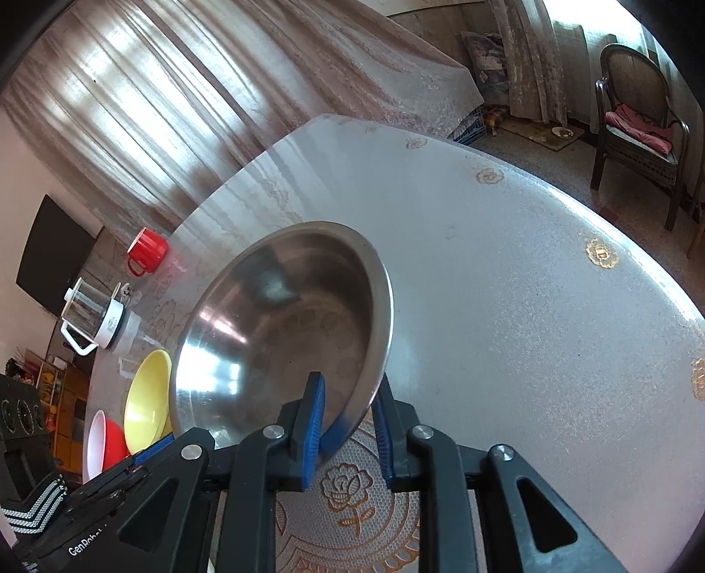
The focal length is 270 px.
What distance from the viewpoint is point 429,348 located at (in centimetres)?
15.4

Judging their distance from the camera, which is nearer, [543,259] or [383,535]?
[383,535]

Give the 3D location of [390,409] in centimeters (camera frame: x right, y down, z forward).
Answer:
(1.5, 3.5, 8.9)

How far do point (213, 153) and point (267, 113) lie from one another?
40.0 cm

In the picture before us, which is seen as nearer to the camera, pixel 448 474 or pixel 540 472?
pixel 448 474

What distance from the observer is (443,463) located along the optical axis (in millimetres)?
61

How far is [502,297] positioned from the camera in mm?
147

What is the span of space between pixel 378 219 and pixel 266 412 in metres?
0.183

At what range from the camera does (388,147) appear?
29.9 centimetres

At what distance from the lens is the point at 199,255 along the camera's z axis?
40.7cm

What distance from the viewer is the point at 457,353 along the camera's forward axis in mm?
144

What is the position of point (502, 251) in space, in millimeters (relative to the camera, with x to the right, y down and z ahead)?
(107, -39, 161)

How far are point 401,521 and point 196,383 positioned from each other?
15.7 cm

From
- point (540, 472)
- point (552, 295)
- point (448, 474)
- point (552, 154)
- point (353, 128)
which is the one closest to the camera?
point (448, 474)

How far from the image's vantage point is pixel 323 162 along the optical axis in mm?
360

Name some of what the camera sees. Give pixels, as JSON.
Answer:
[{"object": "glass kettle", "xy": [95, 318]}, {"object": "chair", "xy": [639, 119]}, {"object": "red-and-white bowl", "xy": [104, 441]}]

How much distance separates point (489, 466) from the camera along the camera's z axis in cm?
6.2

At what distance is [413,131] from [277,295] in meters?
0.293
